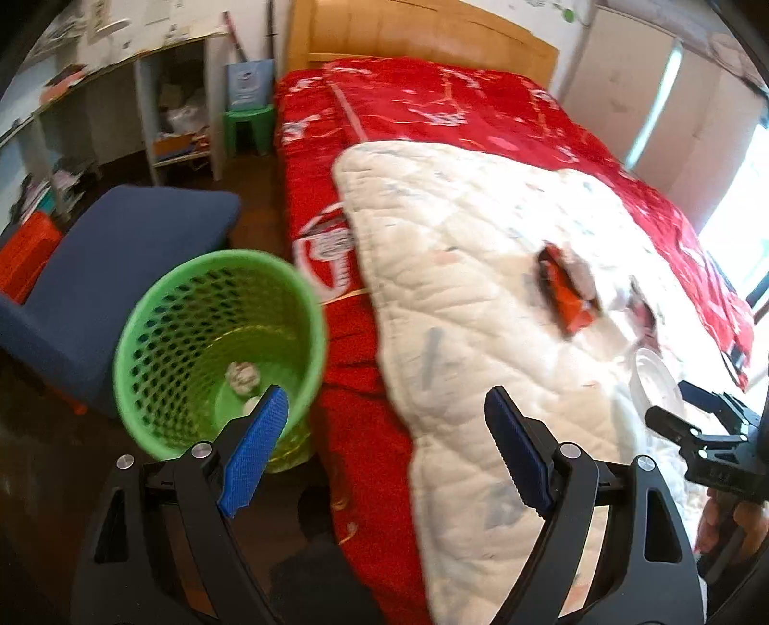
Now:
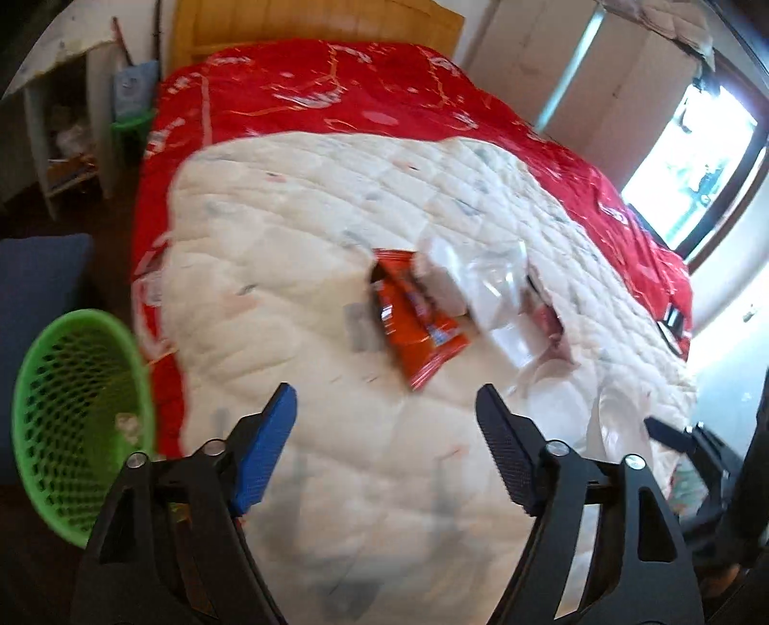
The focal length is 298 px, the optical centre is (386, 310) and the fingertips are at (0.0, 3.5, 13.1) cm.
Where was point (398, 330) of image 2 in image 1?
[560, 293]
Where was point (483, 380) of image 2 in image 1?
[603, 346]
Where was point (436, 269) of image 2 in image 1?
[580, 260]
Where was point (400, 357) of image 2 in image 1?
[560, 314]
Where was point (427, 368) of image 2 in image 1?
[575, 326]
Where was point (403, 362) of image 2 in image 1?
[562, 317]
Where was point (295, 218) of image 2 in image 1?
[470, 209]
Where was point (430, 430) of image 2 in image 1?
[578, 366]
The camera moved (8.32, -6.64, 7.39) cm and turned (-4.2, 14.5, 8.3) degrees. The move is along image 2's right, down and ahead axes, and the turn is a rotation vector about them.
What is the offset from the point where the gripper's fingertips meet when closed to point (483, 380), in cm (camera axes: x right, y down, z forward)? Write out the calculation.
Match in image 1: (603, 346)
Lens distortion: noticeable, but triangulation still works here
Corrected for the turn = (603, 346) rotated by (4.2, -14.5, -8.3) degrees = (505, 298)
Disparity in y = 298 − 380 = -82 px
Pixels from centre = 298 − 310 = -12 px
Depth = (focal length × move down − pixels from centre × move ahead) / disparity = (298 × (-6.64) − (-12) × 7.39) / (-82) = (-1978.72 − (-88.68)) / (-82) = -1890.04 / (-82) = 23.0 cm
Right of the camera ≈ 7.9 cm
Down from the camera ≈ 5.7 cm
Offset = (right, down, depth) − fingertips = (7.9, 5.7, 23.0) − (0.0, 3.5, 13.1) = (7.9, 2.2, 9.9) cm
Between the fingers? no
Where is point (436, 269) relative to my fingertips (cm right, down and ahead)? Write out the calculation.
Match in image 1: (580, 260)
Lens distortion: too large to triangulate
Depth ≈ 22.4 cm
Right of the camera = (x − centre x) × depth / focal length = (436 − 386) × 22.4 / 298 = 3.8 cm
Down from the camera = (y − centre y) × depth / focal length = (269 − 310) × 22.4 / 298 = -3.1 cm
Offset = (right, down, depth) − fingertips = (3.8, -3.1, 22.4) − (0.0, 3.5, 13.1) = (3.8, -6.6, 9.3) cm
Between the fingers? no
